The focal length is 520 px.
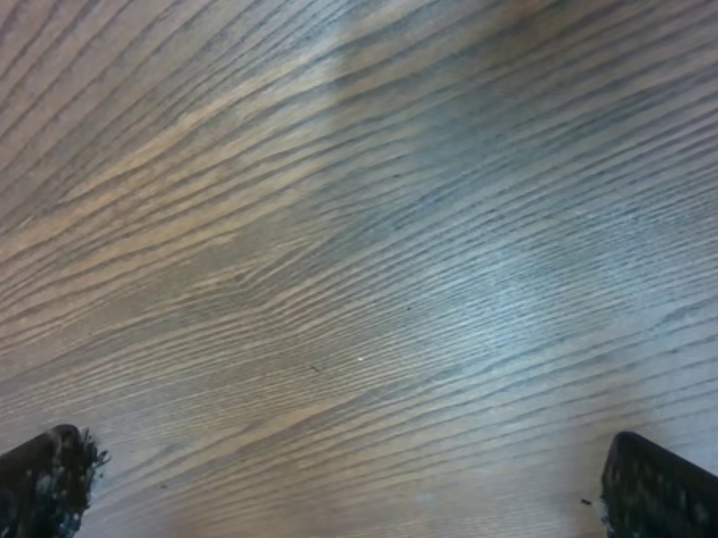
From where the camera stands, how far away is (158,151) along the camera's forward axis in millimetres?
221

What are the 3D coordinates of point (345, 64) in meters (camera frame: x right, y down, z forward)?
(-0.005, -0.074, 0.186)

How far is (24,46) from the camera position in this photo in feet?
0.678

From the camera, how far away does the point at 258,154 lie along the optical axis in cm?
21.2

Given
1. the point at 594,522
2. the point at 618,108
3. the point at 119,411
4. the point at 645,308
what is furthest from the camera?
the point at 119,411

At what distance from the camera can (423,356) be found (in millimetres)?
256

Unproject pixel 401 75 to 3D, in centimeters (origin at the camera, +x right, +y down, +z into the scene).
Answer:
(1.5, -6.9, 18.4)

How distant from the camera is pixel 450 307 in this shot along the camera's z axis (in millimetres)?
236

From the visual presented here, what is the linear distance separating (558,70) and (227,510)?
359 mm

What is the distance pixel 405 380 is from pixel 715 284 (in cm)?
14.3

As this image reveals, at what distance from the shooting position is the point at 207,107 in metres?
0.205

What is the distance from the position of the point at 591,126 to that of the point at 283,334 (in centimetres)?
17.0

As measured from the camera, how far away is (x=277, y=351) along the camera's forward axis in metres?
0.274

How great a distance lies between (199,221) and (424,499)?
22.0 centimetres

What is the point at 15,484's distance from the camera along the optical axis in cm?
7.1

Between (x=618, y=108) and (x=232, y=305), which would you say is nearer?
(x=618, y=108)

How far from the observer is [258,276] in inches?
9.77

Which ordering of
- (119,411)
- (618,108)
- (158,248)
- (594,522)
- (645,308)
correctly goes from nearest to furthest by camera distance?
(618,108)
(645,308)
(158,248)
(594,522)
(119,411)

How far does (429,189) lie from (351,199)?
33mm

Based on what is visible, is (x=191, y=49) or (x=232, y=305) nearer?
(x=191, y=49)

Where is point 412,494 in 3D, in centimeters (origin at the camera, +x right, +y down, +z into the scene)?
(3.3, 14.1, 32.2)

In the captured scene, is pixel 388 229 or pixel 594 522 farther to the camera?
pixel 594 522

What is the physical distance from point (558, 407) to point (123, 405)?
0.863 ft
